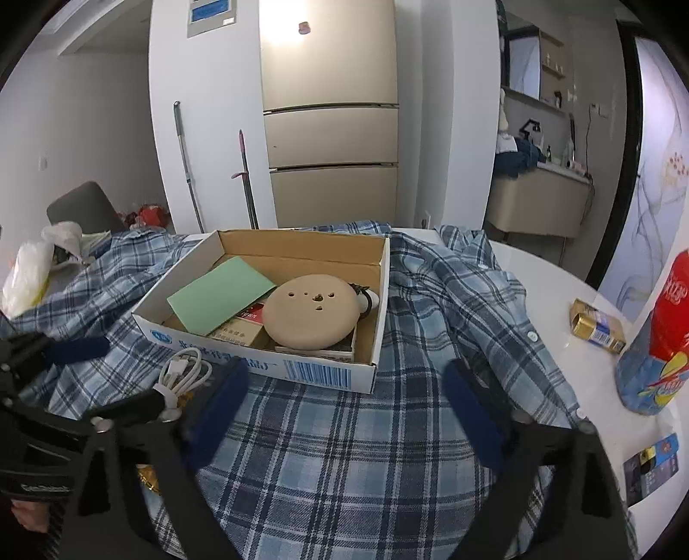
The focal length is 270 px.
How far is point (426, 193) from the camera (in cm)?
140.3
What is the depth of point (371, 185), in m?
1.032
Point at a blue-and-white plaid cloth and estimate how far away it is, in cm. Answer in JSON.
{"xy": [314, 471], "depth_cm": 14.4}
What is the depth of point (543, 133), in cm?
119.5
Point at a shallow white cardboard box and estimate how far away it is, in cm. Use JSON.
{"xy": [321, 372], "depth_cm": 18.3}
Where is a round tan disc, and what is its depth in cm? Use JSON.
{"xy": [312, 312], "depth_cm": 21.3}
